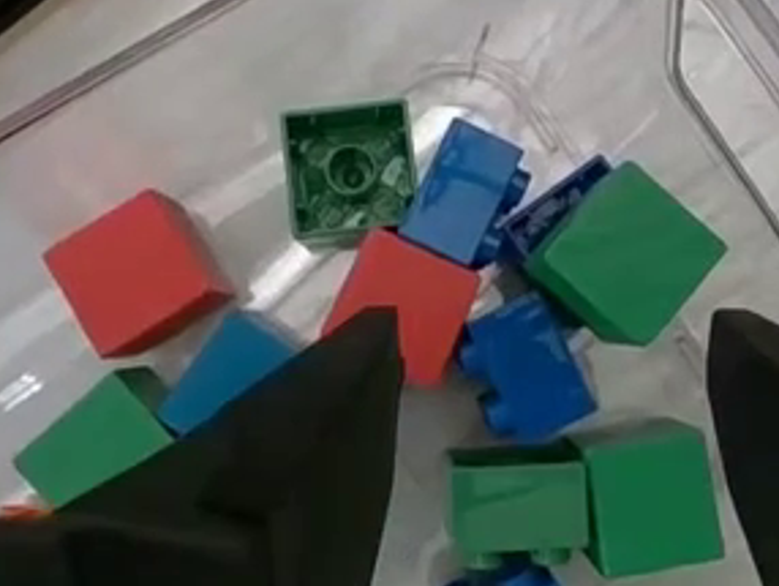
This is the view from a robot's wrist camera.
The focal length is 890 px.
**From this photo, how wide is the green block seen at column 633, row 252? In m, please.**
0.030 m.

**Let's figure out how wide the blue block seen at column 475, row 181 is. In m, please.**
0.021 m.

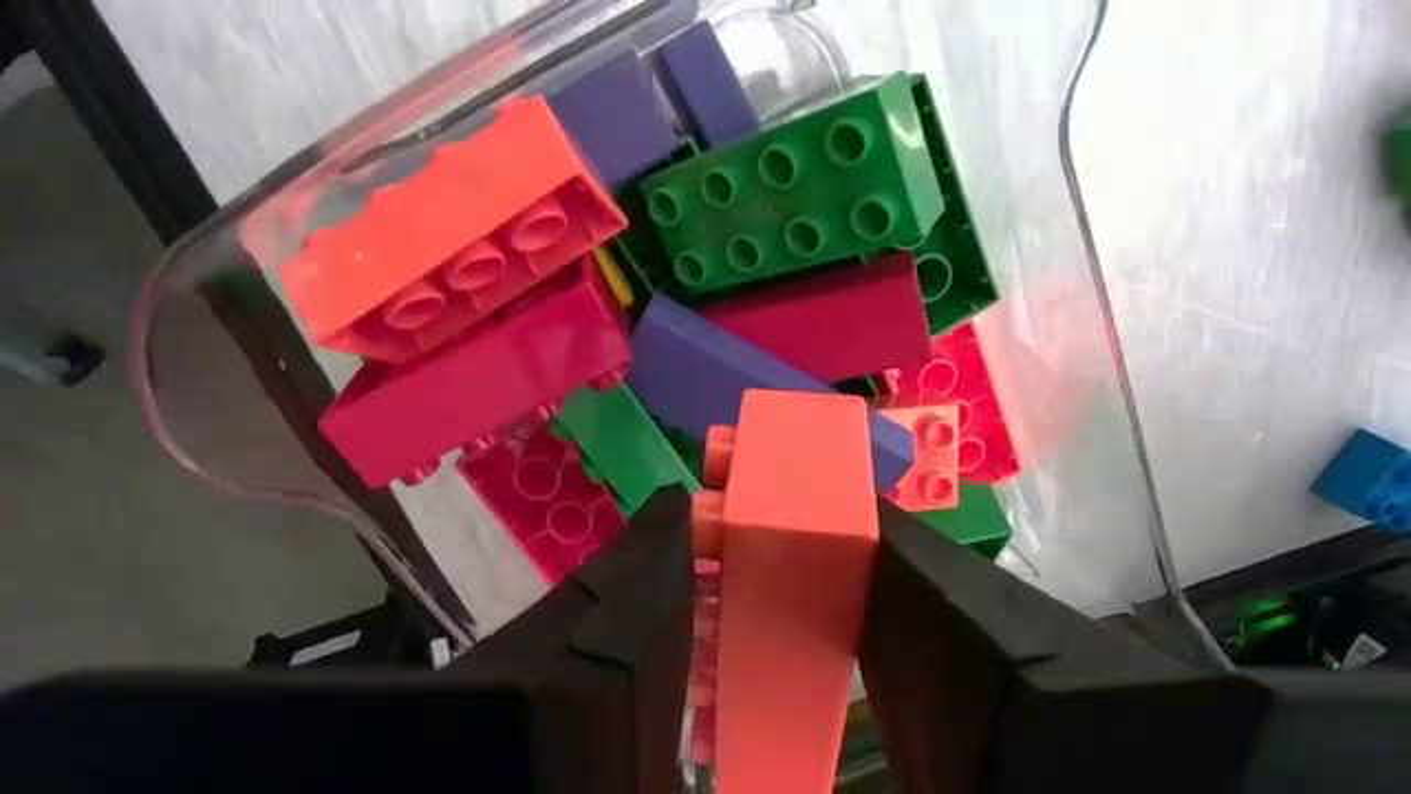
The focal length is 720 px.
**From this photo, how wide is the orange block seen at column 464, row 232? In m, please.**
0.029 m.

